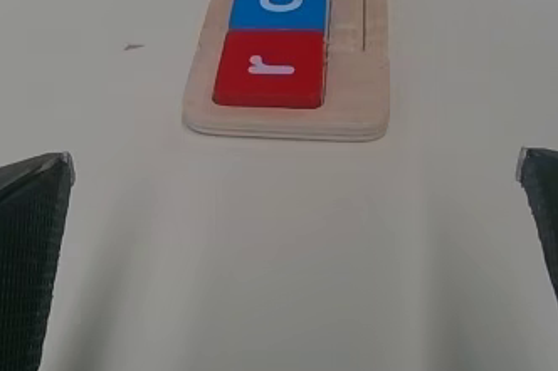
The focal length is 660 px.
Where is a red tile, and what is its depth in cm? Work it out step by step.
Pixel: (269, 67)
Endpoints: (220, 67), (324, 71)
Size in the image = sqrt((324 - 220)^2 + (71 - 67)^2) = 104 px
Real size: about 3.1 cm
Depth = focal length * real size / size in the image = 660 * 3.1 / 104 = 19.7 cm
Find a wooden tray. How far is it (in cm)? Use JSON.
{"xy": [355, 109], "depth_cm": 18.8}
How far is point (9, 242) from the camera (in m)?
0.078
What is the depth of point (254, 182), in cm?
17.5
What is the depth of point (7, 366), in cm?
7.7
